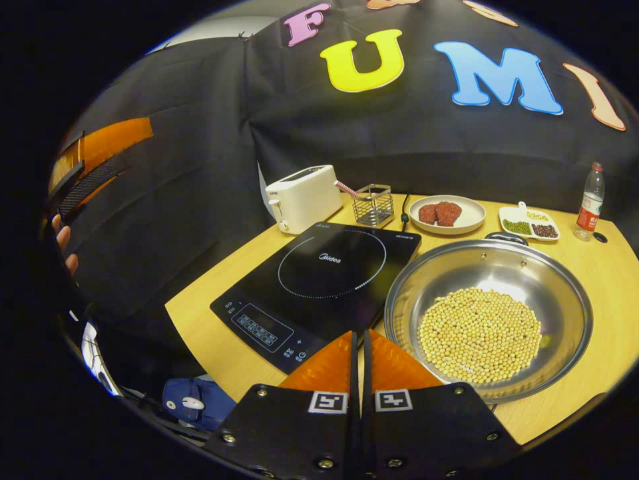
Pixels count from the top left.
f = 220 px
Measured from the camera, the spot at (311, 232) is 47 cm away.
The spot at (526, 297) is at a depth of 19 cm.
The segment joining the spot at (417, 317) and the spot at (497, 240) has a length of 18 cm.
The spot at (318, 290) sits 30 cm from the camera.
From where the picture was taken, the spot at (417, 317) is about 24 cm away.
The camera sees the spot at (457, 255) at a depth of 26 cm.
